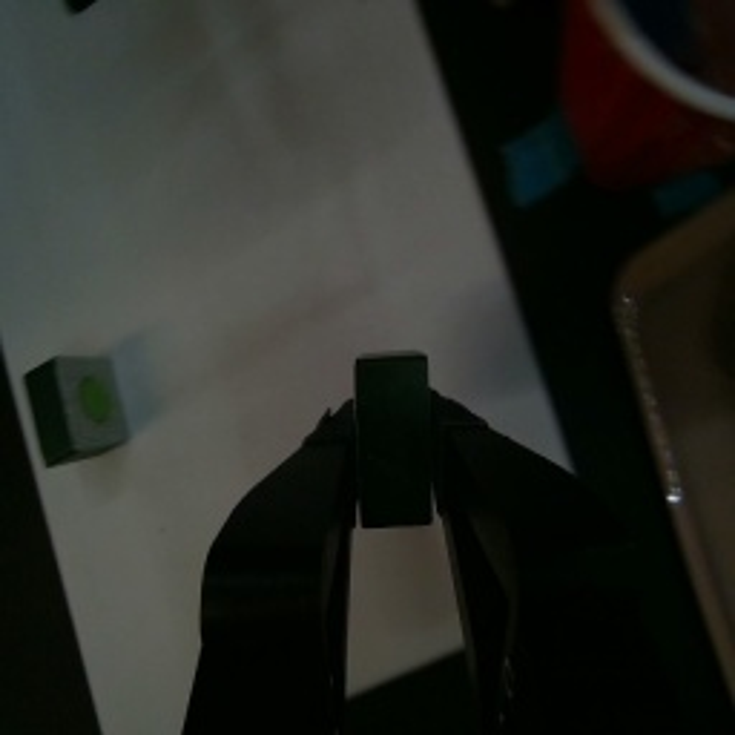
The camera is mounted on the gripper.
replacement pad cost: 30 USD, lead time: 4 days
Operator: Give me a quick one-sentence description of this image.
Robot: A dim wrist-camera view shows a gripper holding a dark block over a white surface, with a small block marked with a green dot to the left and a red container and a tray-like object to the right.
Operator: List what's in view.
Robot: Gripper, dark block, block with green dot, white surface, red container, blue pieces, tan tray-like object
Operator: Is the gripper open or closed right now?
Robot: Closed on an object
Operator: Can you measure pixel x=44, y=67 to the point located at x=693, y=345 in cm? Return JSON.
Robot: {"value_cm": 36.9}
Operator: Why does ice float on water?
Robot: Ice is less dense than liquid water.
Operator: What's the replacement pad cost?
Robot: 30 USD
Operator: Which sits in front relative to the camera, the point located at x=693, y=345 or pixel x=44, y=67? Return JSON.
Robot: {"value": "point located at x=693, y=345"}
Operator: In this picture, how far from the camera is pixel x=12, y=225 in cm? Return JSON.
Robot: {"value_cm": 27.0}
